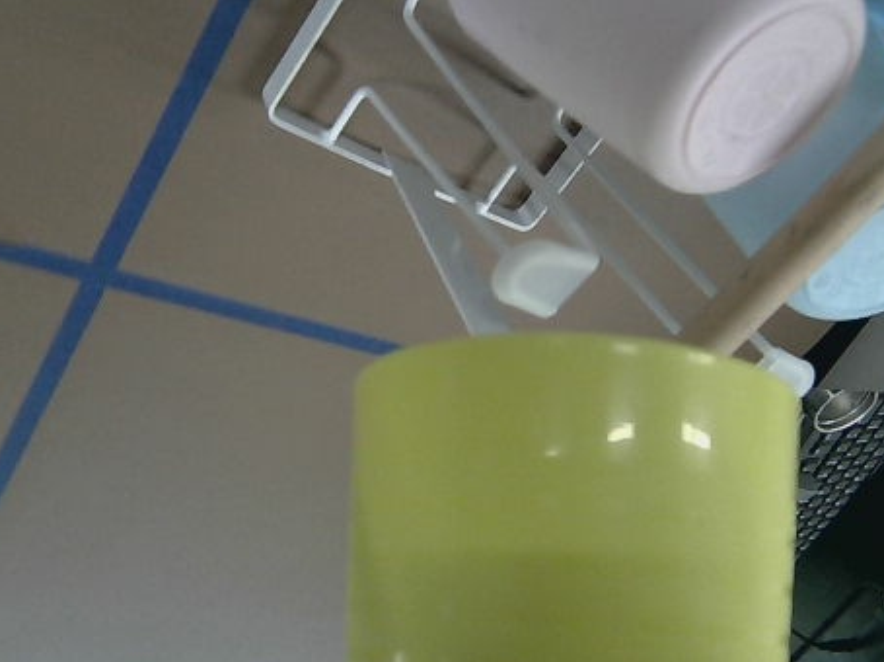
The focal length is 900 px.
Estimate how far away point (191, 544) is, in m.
0.489
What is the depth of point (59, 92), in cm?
30.5
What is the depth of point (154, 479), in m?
0.446
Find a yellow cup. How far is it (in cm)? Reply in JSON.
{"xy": [573, 524], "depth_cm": 8.8}
